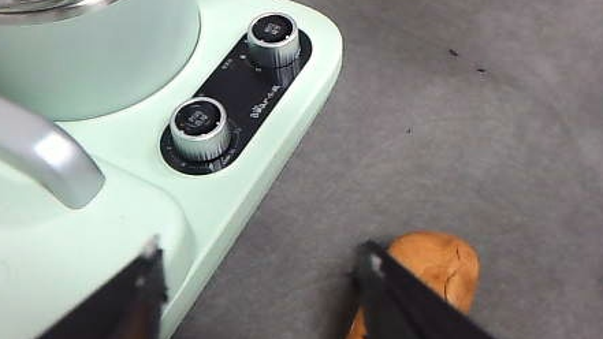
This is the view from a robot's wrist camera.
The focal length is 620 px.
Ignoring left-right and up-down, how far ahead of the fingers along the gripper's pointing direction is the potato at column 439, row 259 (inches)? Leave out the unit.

6.6

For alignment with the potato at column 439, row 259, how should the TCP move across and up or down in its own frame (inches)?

right by 3.6, down by 4.3

